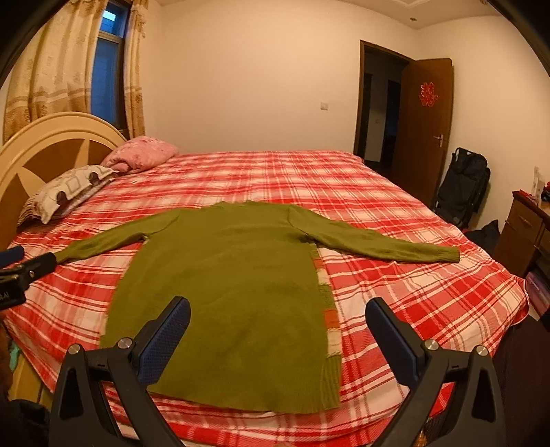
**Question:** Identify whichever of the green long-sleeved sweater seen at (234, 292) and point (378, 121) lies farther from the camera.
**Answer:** Looks like point (378, 121).

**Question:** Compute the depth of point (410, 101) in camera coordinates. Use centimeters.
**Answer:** 196.5 centimeters or so.

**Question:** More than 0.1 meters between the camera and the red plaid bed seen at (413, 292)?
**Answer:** Yes

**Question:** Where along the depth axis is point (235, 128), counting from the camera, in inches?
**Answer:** Somewhere near 77.3 inches.

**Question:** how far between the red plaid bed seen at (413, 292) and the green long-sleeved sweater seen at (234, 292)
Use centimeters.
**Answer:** About 31.0 centimeters.

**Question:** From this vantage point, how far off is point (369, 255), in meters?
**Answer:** Estimated at 0.414 meters.

